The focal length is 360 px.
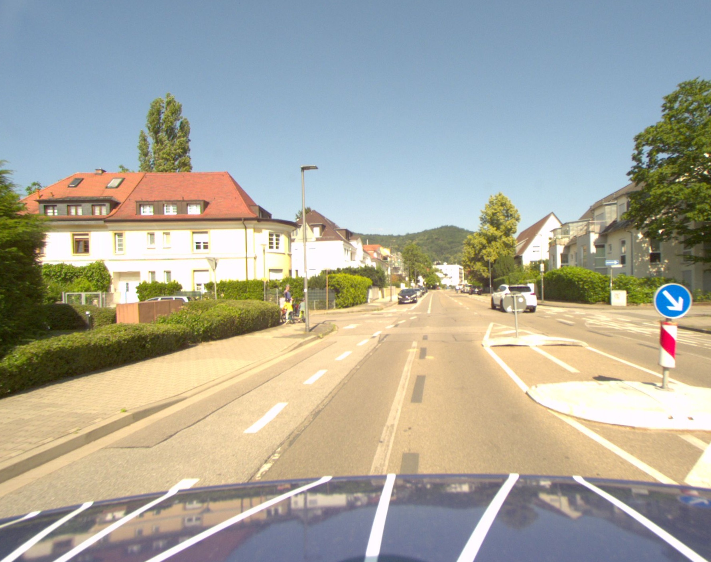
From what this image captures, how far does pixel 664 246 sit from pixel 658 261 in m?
1.32

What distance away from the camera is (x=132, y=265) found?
31101 millimetres

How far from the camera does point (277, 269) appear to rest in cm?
3136

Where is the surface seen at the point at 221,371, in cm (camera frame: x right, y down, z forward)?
(-271, 188, 782)

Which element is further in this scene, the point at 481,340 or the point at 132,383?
the point at 481,340

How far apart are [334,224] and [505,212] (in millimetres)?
33132

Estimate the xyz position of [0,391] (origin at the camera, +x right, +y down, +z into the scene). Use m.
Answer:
(-4.87, 1.54, 5.55)

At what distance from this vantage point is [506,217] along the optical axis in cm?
6829

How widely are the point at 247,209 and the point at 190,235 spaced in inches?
193

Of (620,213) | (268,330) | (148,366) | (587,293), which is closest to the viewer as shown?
(148,366)

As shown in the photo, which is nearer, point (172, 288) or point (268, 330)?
point (268, 330)

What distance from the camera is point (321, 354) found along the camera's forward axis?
9.47 meters

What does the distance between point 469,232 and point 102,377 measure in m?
69.0

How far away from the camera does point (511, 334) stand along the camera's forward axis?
404 inches

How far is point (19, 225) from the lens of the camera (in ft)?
22.7

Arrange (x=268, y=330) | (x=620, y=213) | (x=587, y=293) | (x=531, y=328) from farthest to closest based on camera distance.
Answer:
(x=620, y=213) > (x=587, y=293) > (x=268, y=330) > (x=531, y=328)

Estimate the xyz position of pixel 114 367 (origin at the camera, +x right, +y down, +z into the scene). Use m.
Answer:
(-4.56, 1.67, 7.46)

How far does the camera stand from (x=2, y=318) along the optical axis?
5.92 metres

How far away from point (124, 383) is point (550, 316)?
15.4 metres

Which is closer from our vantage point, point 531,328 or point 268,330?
point 531,328

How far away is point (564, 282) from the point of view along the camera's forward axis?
2894cm

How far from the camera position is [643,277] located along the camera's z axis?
21805mm

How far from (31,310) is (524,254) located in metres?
72.1
